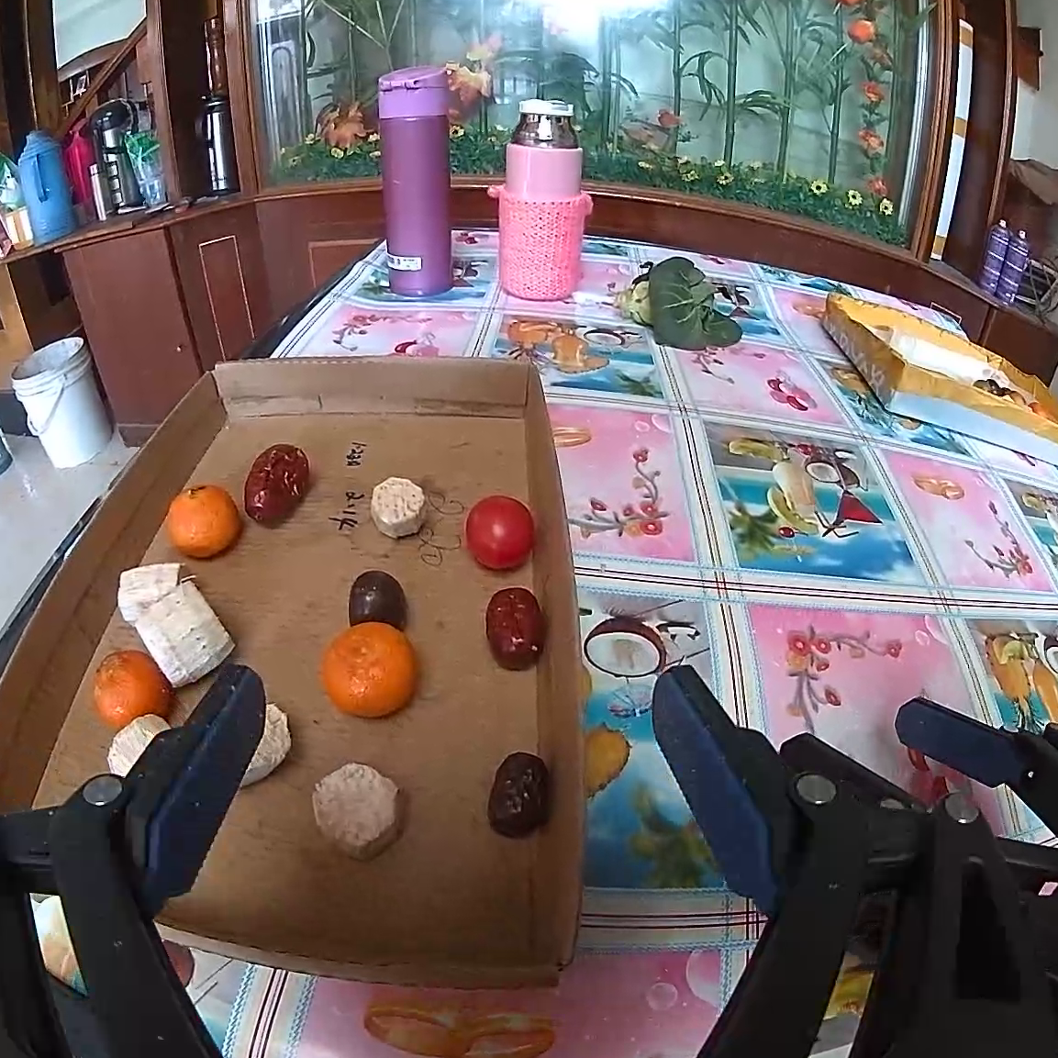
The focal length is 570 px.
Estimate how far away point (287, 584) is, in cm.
23.9
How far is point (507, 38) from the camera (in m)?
0.97
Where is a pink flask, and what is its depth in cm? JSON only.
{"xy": [543, 202], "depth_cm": 42.5}
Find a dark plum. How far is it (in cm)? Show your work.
Location: (378, 598)
Edge pixels: (349, 595), (407, 602)
Size in pixels = √((407 - 349)² + (602 - 595)²) = 58 px
True size ≈ 2.2 cm
Depth = focal length × true size / size in pixels = 570 × 2.2 / 58 = 21.6 cm
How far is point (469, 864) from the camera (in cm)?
15.3
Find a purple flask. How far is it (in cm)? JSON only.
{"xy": [415, 183], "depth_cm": 43.9}
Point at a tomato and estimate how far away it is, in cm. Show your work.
Location: (500, 532)
Edge pixels: (499, 495), (499, 572)
Size in pixels = 572 - 495 = 77 px
True size ≈ 3.3 cm
Depth = focal length × true size / size in pixels = 570 × 3.3 / 77 = 24.4 cm
